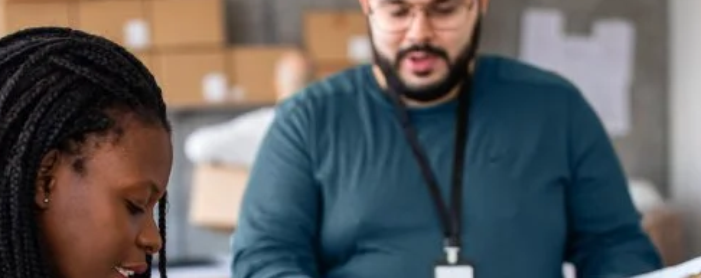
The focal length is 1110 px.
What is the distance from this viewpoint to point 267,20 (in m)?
4.69

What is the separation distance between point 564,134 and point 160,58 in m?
3.01

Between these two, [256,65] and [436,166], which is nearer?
[436,166]

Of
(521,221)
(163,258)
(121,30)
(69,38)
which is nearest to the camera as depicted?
(69,38)

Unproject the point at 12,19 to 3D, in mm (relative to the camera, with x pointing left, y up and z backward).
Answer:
(1302, 462, -4237)

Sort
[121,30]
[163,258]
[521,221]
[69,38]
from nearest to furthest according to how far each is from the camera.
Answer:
[69,38] < [163,258] < [521,221] < [121,30]

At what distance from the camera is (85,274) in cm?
90

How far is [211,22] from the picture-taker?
14.4 feet

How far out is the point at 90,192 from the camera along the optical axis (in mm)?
855

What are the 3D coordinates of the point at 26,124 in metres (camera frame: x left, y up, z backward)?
(0.25, 0.01, -0.84)

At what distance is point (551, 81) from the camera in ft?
5.17

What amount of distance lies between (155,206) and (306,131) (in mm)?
578

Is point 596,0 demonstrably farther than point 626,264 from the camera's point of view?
Yes

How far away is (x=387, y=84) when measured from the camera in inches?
60.6

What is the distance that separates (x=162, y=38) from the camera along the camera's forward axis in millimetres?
4343

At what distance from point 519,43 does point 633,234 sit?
3.45 m

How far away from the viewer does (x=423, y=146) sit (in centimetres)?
150

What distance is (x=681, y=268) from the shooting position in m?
1.34

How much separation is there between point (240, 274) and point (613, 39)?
12.5 feet

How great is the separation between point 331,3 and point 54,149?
3918mm

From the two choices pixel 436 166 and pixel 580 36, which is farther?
pixel 580 36

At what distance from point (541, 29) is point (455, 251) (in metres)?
3.58

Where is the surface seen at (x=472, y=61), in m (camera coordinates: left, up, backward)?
(-0.17, 0.11, -1.57)
